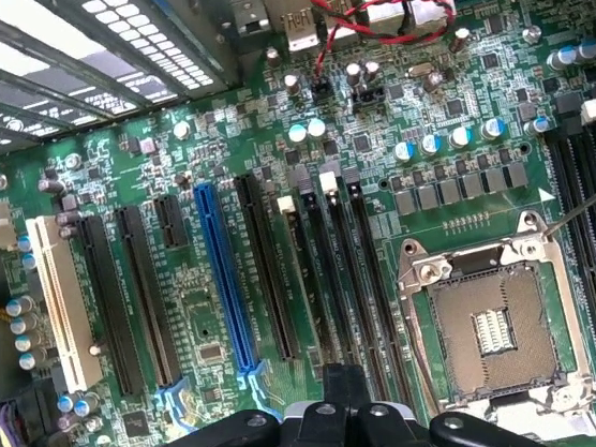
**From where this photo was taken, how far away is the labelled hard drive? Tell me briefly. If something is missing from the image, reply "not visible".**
not visible

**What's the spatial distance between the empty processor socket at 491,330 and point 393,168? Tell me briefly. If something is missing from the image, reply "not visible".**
The Euclidean distance from the empty processor socket at 491,330 to point 393,168 measures 8.9 centimetres.

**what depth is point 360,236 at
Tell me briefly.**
Point 360,236 lies at roughly 19.6 centimetres from the camera.

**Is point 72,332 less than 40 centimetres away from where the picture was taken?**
Yes.

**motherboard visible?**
Yes.

